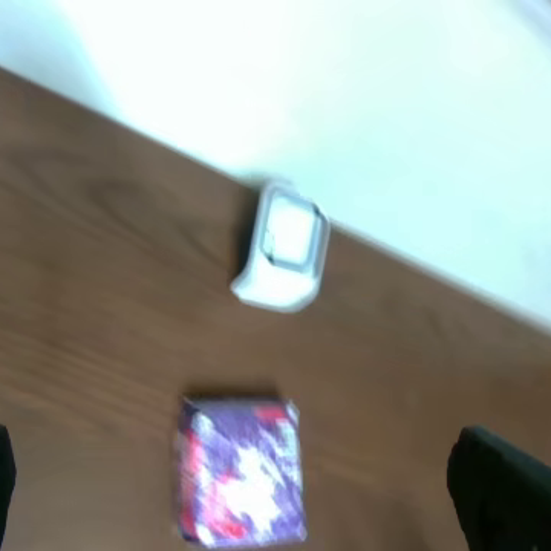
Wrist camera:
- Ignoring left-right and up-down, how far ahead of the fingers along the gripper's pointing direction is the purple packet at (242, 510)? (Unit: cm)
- 24.7 centimeters from the fingertips.
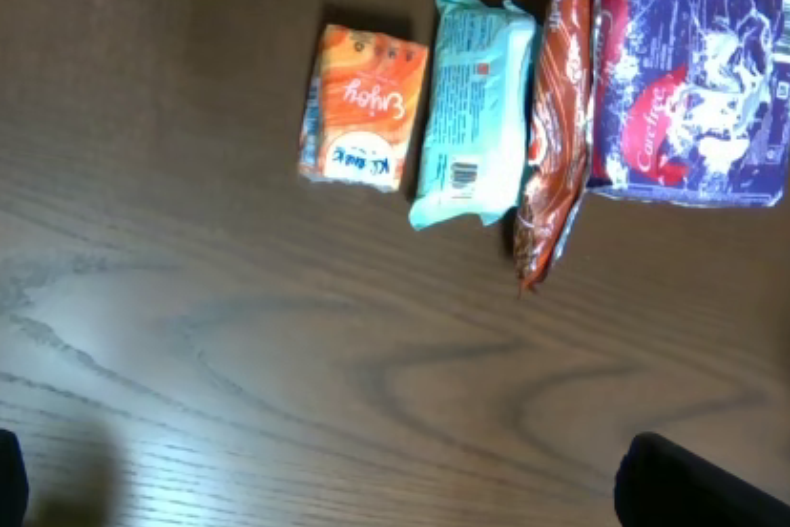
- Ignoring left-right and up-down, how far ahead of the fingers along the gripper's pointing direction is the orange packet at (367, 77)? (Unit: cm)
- 23.7 centimeters from the fingertips.
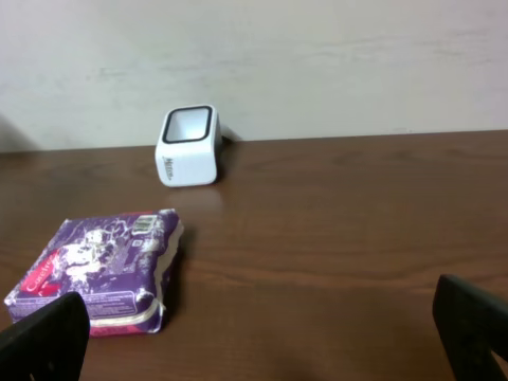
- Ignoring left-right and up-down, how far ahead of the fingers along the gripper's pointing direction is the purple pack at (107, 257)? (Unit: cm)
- 17.5 centimeters from the fingertips.
